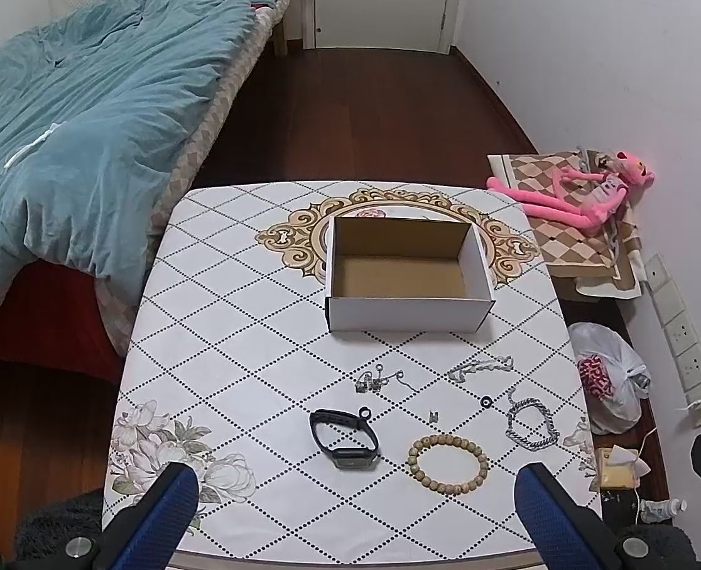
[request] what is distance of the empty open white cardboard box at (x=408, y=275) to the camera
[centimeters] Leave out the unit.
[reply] 49.4
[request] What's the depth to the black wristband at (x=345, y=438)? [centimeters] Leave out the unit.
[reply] 37.1
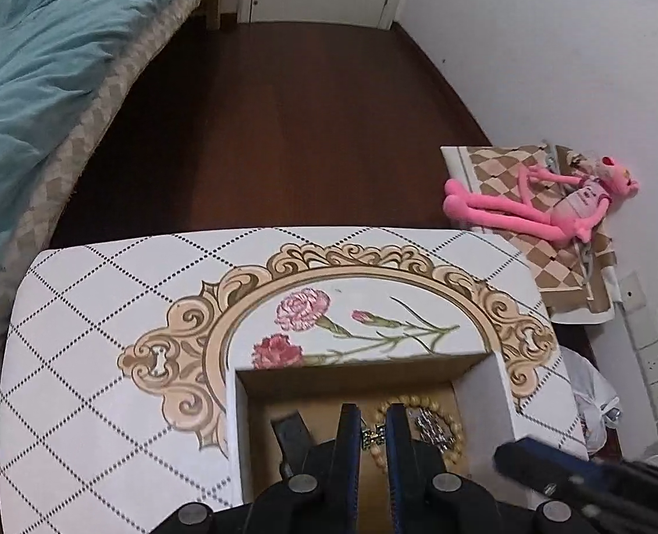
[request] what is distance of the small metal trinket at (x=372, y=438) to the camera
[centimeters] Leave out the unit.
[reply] 24.1
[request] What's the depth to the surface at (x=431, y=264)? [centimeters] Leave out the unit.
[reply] 34.3
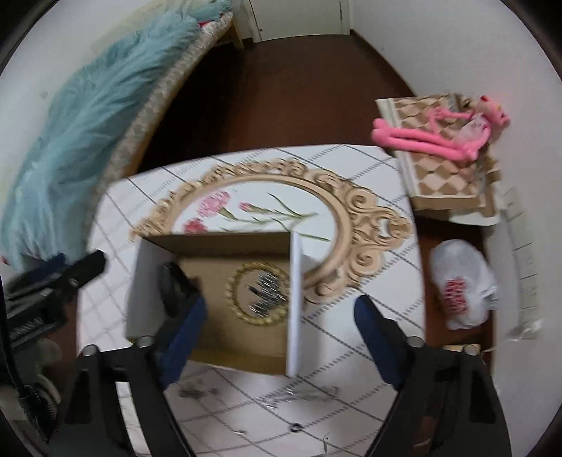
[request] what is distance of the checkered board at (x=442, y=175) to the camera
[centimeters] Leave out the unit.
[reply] 46.9
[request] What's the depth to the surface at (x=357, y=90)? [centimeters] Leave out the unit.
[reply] 94.9
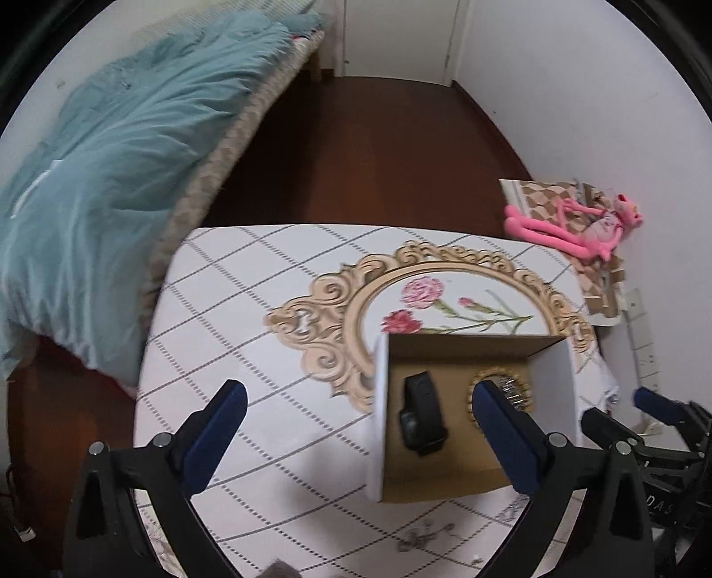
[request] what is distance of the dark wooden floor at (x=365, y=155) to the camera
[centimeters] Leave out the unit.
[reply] 106.8
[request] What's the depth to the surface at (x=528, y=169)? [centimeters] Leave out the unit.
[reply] 100.5
